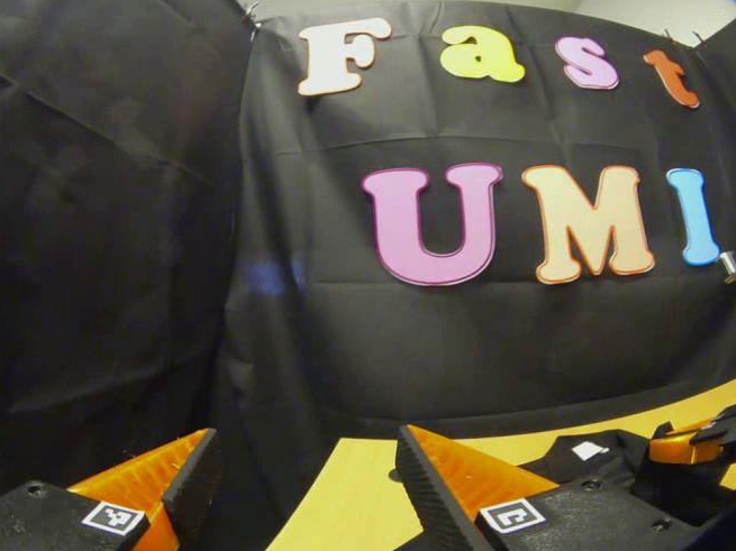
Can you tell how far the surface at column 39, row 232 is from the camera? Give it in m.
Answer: 0.265 meters
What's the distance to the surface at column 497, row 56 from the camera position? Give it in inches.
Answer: 29.7 inches
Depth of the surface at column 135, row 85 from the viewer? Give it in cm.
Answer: 40.1 centimeters
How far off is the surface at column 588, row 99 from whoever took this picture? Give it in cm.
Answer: 70.8 centimeters
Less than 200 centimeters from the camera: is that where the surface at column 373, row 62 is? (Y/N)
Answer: Y
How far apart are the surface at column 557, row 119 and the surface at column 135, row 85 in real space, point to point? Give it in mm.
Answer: 923 millimeters
